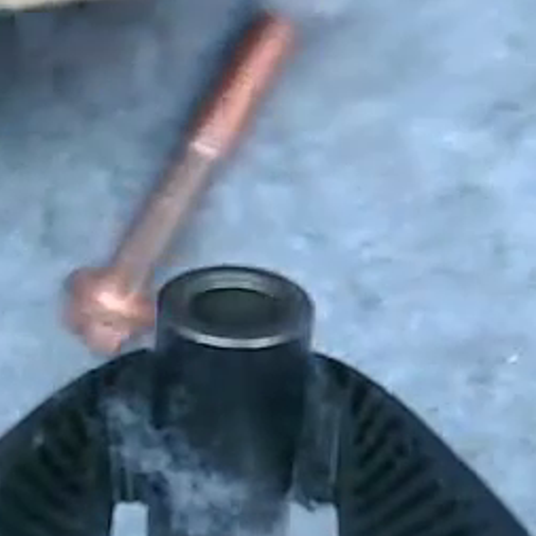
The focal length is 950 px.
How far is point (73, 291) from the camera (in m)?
0.195
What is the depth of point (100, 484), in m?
0.101
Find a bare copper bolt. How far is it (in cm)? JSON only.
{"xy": [109, 314], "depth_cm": 18.9}
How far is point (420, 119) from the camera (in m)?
0.186
